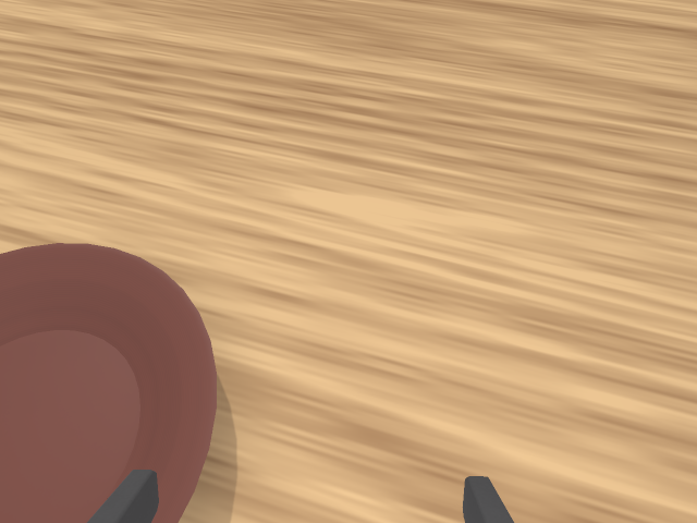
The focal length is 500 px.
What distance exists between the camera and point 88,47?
1.081ft

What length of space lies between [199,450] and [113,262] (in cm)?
9.2

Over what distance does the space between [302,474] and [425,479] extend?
0.146ft

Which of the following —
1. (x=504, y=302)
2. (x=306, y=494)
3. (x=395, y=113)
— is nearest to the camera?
(x=306, y=494)

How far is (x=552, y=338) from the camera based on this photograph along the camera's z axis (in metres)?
0.206

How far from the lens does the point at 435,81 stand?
298 mm

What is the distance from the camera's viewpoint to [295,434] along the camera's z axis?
0.620ft

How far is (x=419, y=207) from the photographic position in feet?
0.808

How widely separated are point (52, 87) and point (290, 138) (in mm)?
159

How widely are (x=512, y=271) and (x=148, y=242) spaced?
17.2 cm

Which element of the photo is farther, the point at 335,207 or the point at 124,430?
the point at 335,207

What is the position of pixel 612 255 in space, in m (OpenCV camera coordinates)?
(0.121, -0.003, 0.227)

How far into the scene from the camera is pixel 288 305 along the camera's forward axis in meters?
0.219

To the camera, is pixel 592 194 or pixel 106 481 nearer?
pixel 106 481

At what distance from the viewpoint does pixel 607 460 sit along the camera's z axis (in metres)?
0.180

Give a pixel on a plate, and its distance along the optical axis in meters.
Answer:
[98, 382], 0.199 meters

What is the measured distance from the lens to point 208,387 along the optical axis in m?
0.179

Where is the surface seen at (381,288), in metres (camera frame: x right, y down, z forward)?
(0.015, 0.012, 0.222)
